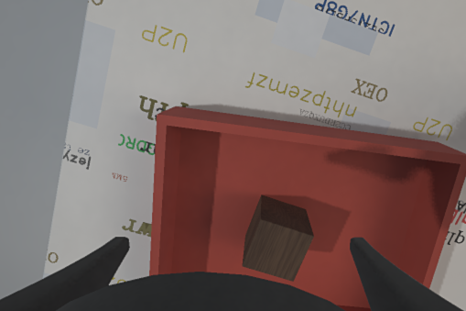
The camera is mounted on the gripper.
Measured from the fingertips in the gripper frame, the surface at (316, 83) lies 5.2 cm right, 6.1 cm up and 12.5 cm forward.
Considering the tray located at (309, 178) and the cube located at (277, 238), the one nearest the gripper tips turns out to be the cube.
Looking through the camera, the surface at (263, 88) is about 22.9 cm away.
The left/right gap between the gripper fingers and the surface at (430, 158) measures 12.9 cm right.
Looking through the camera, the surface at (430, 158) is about 20.3 cm away.
